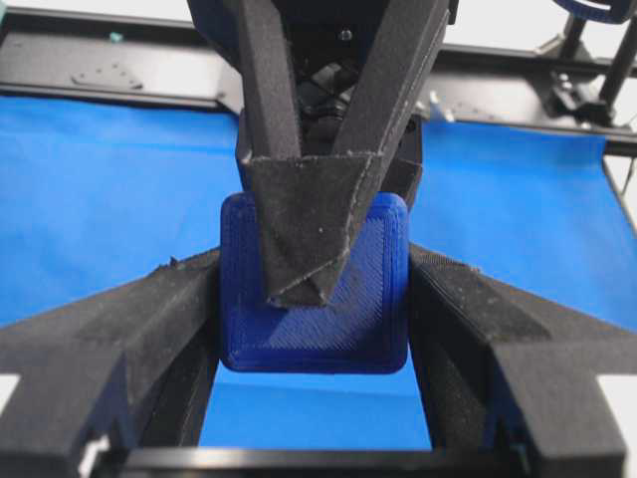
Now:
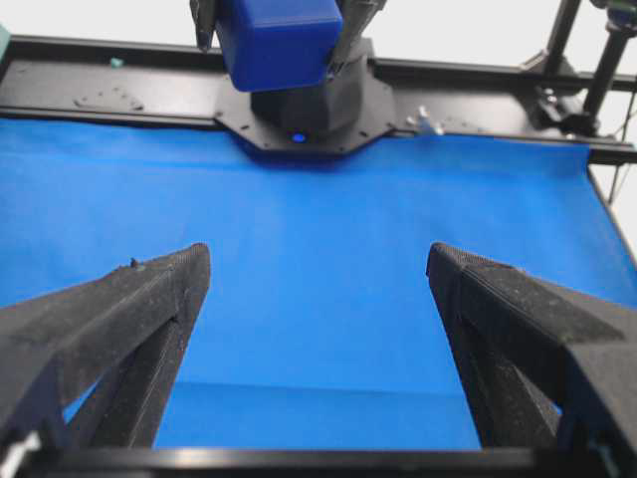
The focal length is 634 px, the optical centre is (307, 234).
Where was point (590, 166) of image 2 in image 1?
[605, 158]
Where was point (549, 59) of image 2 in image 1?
[566, 43]
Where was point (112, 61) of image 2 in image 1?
[112, 35]
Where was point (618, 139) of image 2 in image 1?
[634, 130]
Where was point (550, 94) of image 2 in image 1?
[566, 80]
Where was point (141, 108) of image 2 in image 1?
[141, 86]
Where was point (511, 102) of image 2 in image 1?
[524, 87]
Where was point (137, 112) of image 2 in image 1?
[137, 91]
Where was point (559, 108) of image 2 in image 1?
[575, 95]
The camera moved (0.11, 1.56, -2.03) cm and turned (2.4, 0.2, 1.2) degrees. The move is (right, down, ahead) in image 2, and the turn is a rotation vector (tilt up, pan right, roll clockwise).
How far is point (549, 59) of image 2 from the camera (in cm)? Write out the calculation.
In image 1: (566, 43)
Lens distortion: small
Without the rotation = (566, 43) rotated by (-2.4, -0.2, -1.2) degrees = (557, 67)
Parallax in x = 557 - 549 = 8 px, too small to triangulate
Depth ≈ 80.0 cm
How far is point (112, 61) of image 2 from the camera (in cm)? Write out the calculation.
In image 1: (112, 35)
Lens distortion: small
Without the rotation = (112, 35) rotated by (-2.4, -0.2, -1.2) degrees = (108, 68)
Parallax in y = 68 - 61 = 7 px, too small to triangulate
Depth ≈ 80.7 cm
